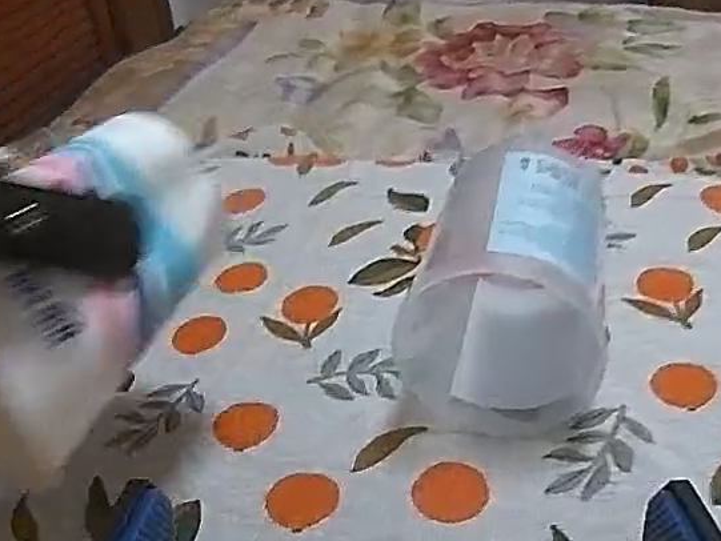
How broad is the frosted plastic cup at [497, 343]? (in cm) 5.0 centimetres.
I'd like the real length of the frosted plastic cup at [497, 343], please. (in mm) 89 millimetres.
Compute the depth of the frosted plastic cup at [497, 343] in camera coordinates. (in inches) 8.8 inches.
